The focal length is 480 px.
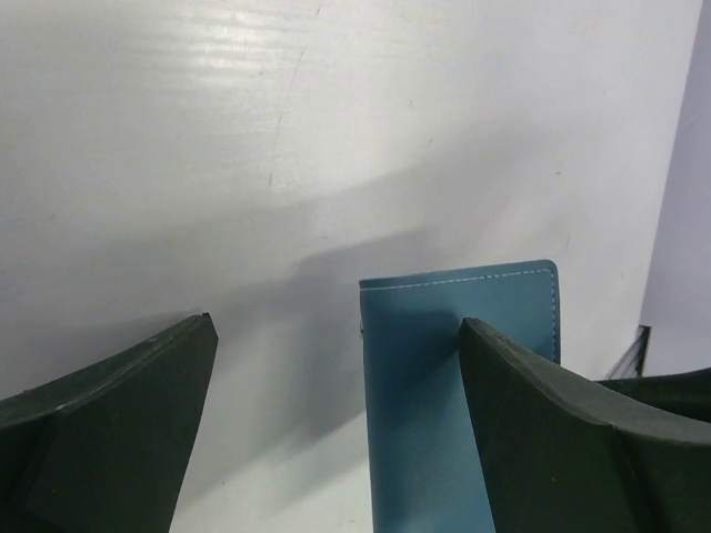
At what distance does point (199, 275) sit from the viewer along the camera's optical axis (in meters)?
0.148

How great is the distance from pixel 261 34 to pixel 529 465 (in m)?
0.135

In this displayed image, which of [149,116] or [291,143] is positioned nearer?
[149,116]

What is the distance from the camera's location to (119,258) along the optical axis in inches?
5.06

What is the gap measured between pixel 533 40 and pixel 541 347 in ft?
0.622

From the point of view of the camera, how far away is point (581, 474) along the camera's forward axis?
0.224 feet

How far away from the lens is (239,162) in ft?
0.489

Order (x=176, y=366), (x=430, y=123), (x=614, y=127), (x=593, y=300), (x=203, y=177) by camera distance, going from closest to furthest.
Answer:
(x=176, y=366)
(x=203, y=177)
(x=430, y=123)
(x=614, y=127)
(x=593, y=300)

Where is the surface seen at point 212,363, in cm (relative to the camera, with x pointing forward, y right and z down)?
(14.7, -4.4, 3.0)

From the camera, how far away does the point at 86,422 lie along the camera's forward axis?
0.256 ft

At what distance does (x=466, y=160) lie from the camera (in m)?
0.243

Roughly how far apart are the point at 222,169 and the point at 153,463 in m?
0.083

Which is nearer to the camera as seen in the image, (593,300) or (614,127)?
(614,127)

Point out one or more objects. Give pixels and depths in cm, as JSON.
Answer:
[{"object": "card holder", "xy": [424, 378], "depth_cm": 15.2}]

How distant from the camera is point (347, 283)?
0.651 ft

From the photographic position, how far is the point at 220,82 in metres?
0.139

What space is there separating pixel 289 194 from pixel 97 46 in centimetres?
7.1

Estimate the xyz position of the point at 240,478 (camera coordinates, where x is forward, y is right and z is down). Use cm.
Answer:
(17.9, -4.3, 7.9)
